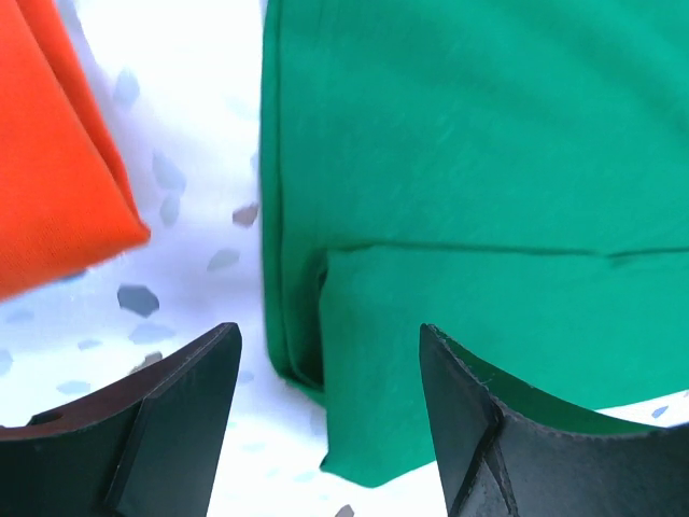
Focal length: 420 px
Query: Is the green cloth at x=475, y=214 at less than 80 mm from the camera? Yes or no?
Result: No.
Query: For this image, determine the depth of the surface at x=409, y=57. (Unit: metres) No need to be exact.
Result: Approximately 0.17 m.
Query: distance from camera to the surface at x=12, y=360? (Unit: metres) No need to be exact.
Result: Approximately 0.15 m.
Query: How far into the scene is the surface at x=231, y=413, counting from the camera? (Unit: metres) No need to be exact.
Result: Approximately 0.19 m.
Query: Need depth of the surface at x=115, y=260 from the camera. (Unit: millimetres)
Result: Approximately 154 mm.
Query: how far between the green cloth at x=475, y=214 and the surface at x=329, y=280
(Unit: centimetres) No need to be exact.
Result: Approximately 8 cm.
